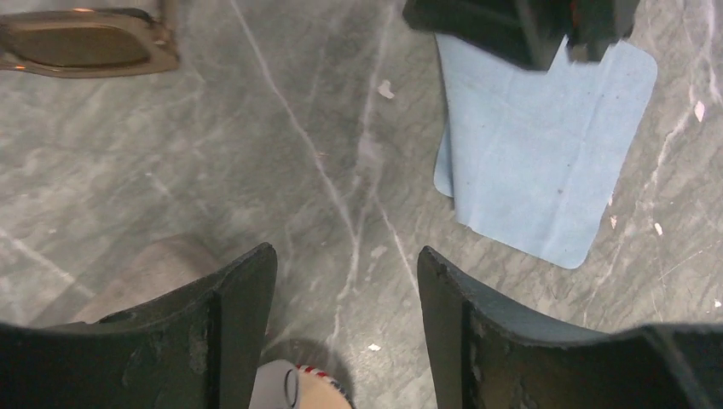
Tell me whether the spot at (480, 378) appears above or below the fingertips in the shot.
below
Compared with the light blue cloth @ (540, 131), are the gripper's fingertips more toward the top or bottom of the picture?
bottom
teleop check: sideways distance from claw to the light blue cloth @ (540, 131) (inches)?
right 4.3 inches
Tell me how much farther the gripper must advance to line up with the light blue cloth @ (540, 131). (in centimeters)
8.6 centimeters
